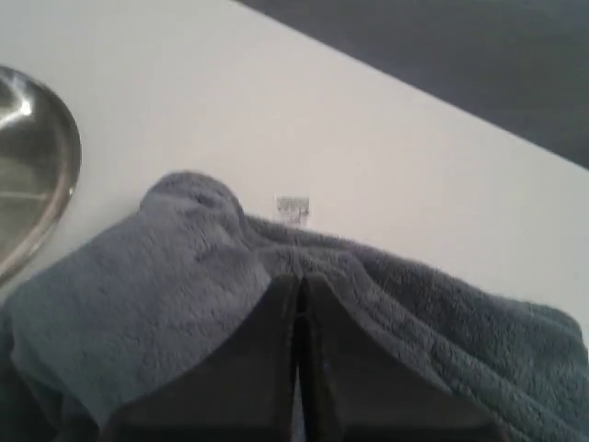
What is the depth value of the surface at (418, 176)? Write numbers in words. thirty-nine centimetres
In this image, which is closer: the surface at (444, 146) or the surface at (410, 332)? the surface at (410, 332)
depth of the surface at (45, 167)
Write numbers in words. thirty-six centimetres
The surface at (473, 38) is it farther from camera than the surface at (587, 378)? Write 1 for yes and 0 for no. 1
